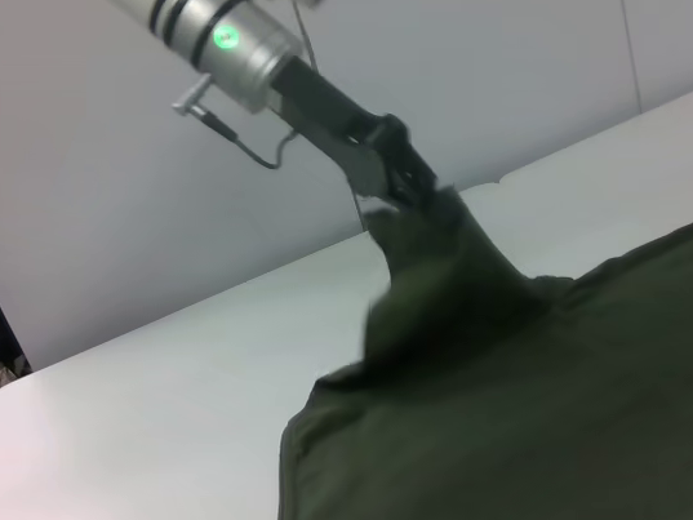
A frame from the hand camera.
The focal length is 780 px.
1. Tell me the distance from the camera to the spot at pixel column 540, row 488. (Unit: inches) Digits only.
17.4
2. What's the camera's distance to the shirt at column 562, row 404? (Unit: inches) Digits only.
19.8
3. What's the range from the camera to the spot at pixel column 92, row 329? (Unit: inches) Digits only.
35.2
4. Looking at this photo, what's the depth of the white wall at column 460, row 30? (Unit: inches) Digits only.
37.4
